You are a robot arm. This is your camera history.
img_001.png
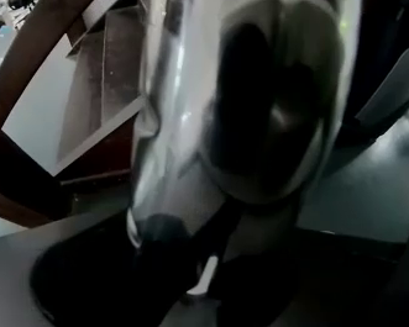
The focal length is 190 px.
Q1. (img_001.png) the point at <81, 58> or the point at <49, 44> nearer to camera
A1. I'd say the point at <49, 44>.

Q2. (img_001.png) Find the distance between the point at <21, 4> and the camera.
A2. The depth is 1.230 m.

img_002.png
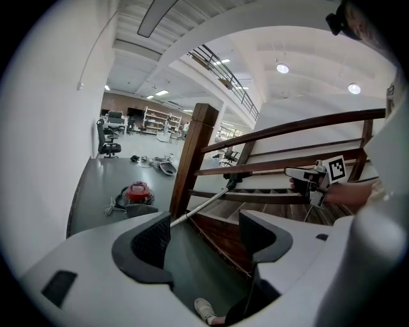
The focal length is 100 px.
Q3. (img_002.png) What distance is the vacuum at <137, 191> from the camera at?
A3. The camera is 0.781 m from the vacuum at <137, 191>.

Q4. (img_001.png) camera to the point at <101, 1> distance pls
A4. Close to 0.895 m.

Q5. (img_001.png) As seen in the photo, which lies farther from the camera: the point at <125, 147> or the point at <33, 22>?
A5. The point at <125, 147> is the farther one.

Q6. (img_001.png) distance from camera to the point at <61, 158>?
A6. The point at <61, 158> sits about 0.566 m away.

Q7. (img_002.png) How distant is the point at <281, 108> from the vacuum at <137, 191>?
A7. Just about 2.519 m.

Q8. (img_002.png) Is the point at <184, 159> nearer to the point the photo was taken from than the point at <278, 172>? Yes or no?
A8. yes

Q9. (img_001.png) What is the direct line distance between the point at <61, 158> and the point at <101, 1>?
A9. Looks like 1.244 m.

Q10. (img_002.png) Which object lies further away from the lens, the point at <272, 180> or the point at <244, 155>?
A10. The point at <244, 155>.

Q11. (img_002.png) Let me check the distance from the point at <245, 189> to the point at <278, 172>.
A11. Around 0.690 m.

